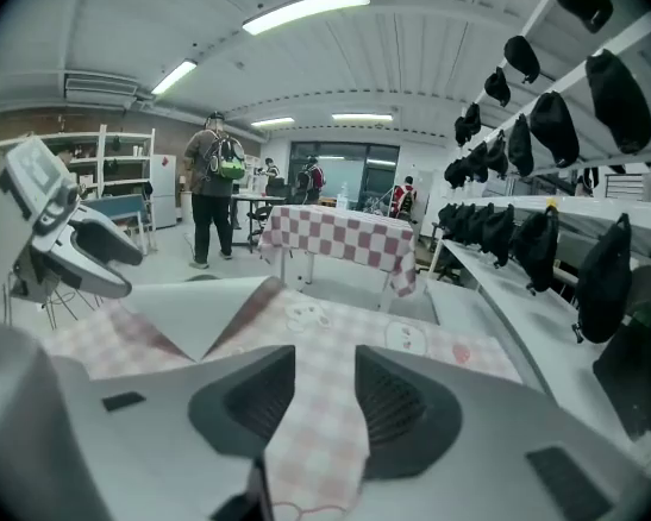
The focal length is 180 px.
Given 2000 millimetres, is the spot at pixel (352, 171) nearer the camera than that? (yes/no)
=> no
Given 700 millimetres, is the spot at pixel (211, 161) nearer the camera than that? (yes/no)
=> no
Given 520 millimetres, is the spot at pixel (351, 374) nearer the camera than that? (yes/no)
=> yes
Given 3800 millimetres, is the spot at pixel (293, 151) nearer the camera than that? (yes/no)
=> no
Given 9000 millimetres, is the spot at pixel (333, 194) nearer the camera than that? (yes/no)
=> yes
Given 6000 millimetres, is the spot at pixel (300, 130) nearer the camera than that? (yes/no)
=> yes
